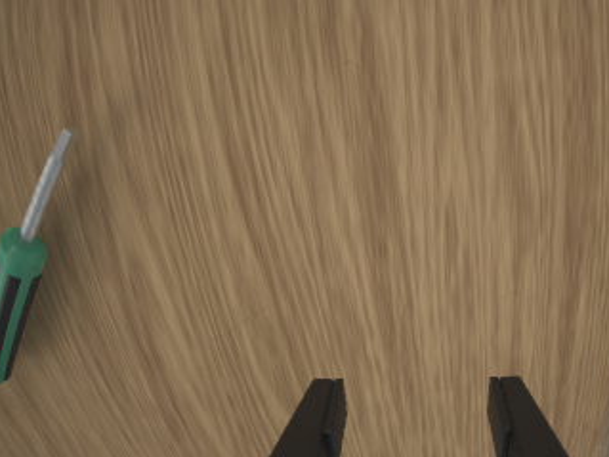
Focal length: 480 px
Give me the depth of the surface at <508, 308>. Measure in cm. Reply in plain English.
Its depth is about 17.6cm.
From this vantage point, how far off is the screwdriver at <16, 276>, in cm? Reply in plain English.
I'd say 15.2cm.
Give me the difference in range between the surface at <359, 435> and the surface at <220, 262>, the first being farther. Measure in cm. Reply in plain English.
Something like 3.2cm.
